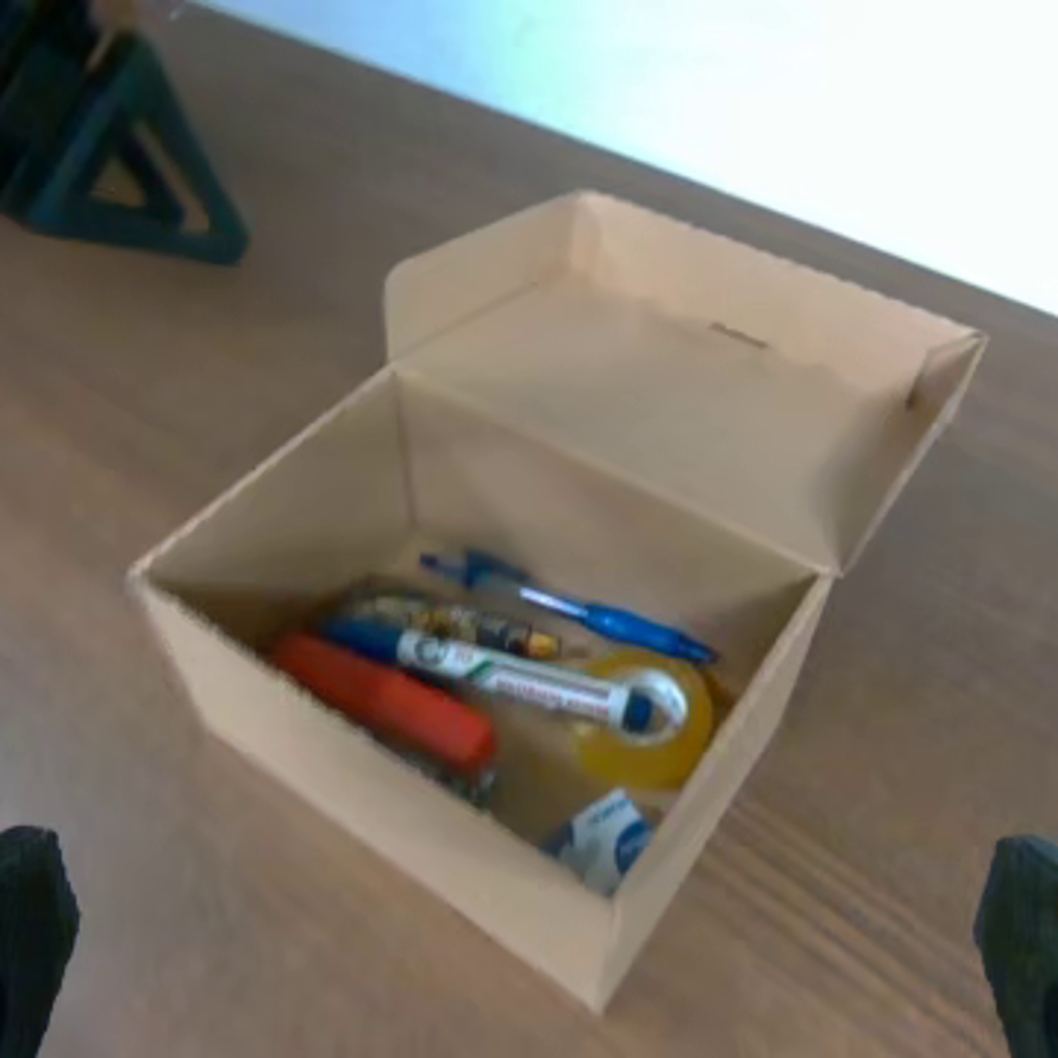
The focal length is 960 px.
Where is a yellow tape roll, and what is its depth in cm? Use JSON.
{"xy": [645, 762], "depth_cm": 36.1}
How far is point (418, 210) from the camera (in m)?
0.641
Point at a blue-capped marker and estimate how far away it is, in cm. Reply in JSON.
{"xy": [542, 686], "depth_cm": 36.1}
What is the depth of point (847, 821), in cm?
35.9
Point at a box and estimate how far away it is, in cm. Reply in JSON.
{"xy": [650, 412], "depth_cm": 37.4}
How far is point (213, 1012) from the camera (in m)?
0.318
